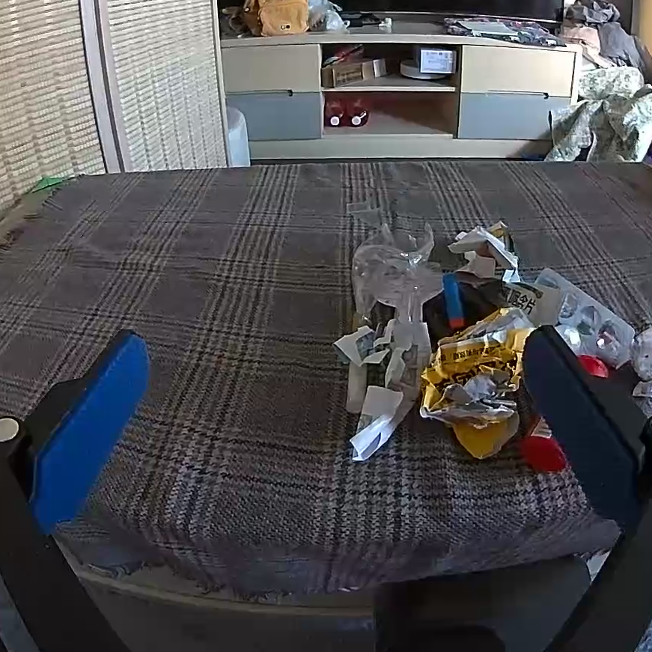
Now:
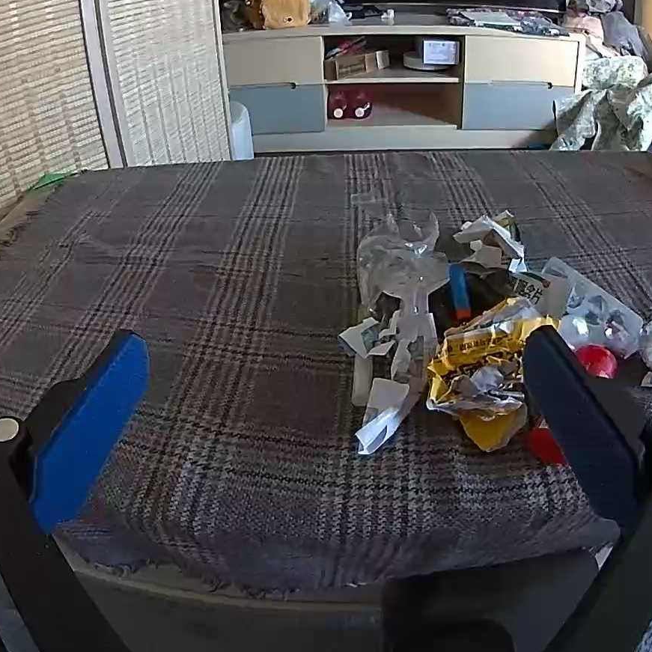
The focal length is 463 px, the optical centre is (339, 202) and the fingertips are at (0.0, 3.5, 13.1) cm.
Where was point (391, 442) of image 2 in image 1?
[384, 449]
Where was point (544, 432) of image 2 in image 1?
[539, 437]
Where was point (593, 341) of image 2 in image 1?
[586, 351]
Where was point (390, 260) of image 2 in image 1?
[385, 270]
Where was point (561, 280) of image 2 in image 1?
[554, 290]
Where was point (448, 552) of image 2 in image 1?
[440, 557]
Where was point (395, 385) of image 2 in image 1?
[389, 392]
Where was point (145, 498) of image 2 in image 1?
[141, 500]
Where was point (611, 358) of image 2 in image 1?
[603, 367]
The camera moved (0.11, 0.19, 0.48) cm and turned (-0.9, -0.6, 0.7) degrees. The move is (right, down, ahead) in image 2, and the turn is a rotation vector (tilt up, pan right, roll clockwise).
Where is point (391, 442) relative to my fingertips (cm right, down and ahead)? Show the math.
In image 1: (384, 449)
Lens distortion: too large to triangulate
Depth ≈ 26.2 cm
Right of the camera ≈ 3.3 cm
Down from the camera ≈ 15.1 cm
From the fingertips = (right, down, depth) - fingertips = (3.3, 15.1, 26.2) - (0.0, 3.5, 13.1) = (3.3, 11.6, 13.1) cm
Would the fingertips close on that exact spot? no
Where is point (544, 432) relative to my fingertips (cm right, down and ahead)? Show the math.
In image 1: (539, 437)
Lens distortion: too large to triangulate
Depth ≈ 23.2 cm
Right of the camera ≈ 12.3 cm
Down from the camera ≈ 13.7 cm
From the fingertips = (right, down, depth) - fingertips = (12.3, 13.7, 23.2) - (0.0, 3.5, 13.1) = (12.3, 10.2, 10.1) cm
Would the fingertips close on that exact spot? no
